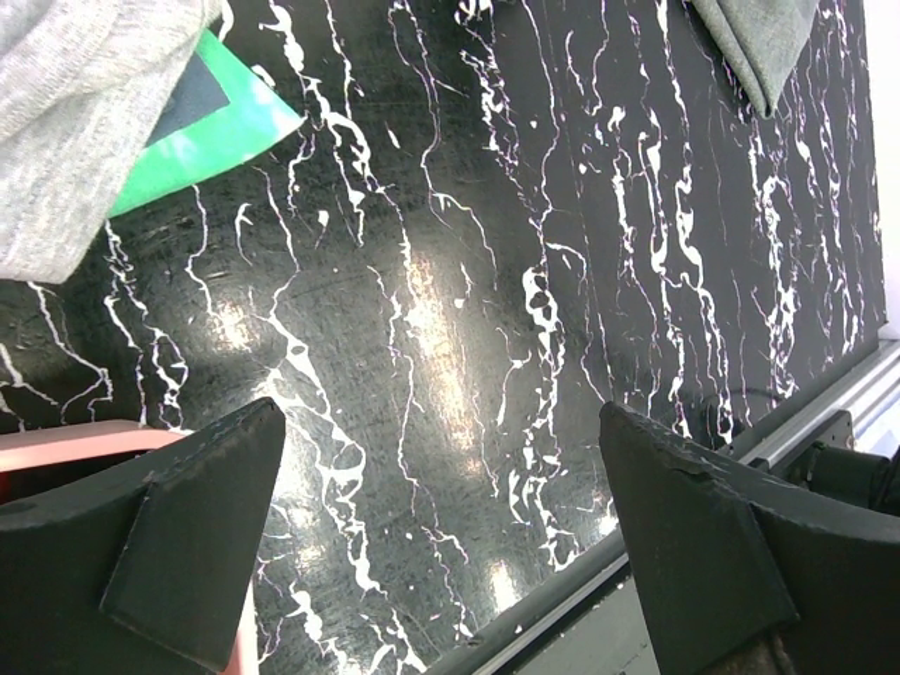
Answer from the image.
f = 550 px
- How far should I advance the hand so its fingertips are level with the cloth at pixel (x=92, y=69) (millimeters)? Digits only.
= 88
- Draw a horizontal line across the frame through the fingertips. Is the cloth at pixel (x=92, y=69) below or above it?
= above
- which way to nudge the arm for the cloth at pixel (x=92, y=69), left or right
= left
